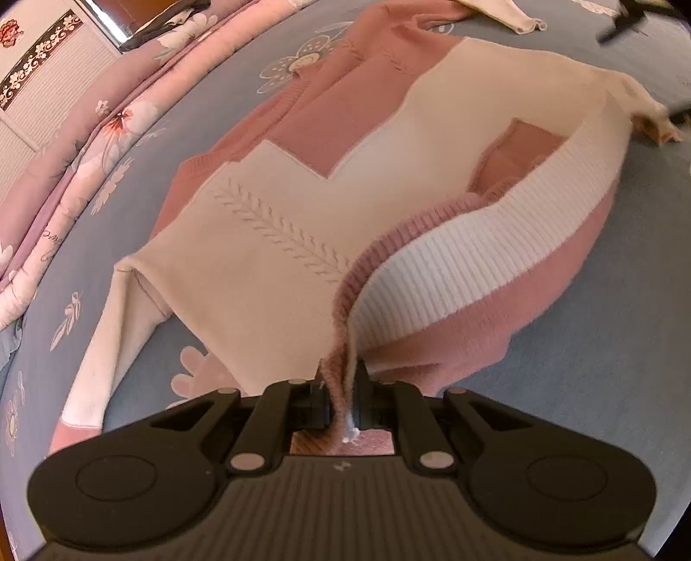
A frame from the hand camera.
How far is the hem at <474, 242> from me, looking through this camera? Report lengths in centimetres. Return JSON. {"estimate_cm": 11.4}
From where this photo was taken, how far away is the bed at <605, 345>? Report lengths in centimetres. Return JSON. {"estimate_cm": 12.8}
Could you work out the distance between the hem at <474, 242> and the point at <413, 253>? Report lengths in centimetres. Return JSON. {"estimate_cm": 2.5}
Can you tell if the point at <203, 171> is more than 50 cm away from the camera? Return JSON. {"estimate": false}
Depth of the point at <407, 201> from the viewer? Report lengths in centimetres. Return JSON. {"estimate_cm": 19.7}
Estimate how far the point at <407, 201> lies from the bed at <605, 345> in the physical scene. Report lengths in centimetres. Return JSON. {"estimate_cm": 14.7}
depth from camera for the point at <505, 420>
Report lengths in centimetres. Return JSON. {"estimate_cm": 7.2}
